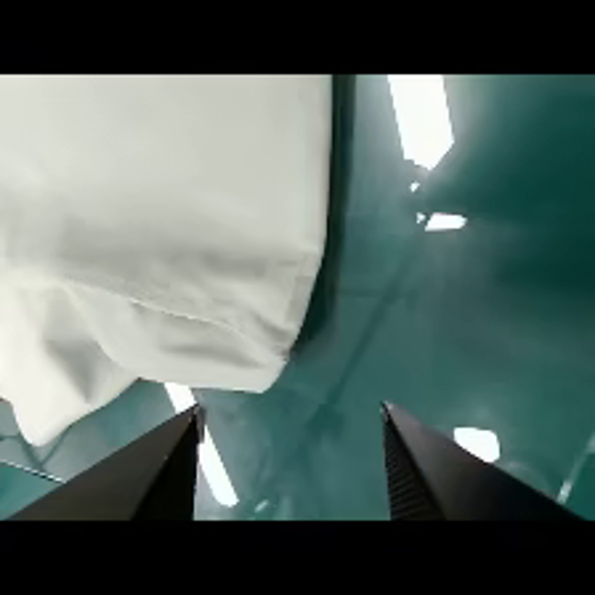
I'd like to know which is nearer the camera: the point at (51, 187) or the point at (415, 248). Answer: Should be the point at (415, 248).
If I'm looking through this camera, how far away is the point at (418, 492)? Answer: Around 14.0 centimeters.
The point at (205, 402) and the point at (224, 367): which one is nearer to the camera? Answer: The point at (224, 367), it seems.
At what distance from the camera does the point at (213, 245) appear? Answer: Depth: 23.6 centimeters.
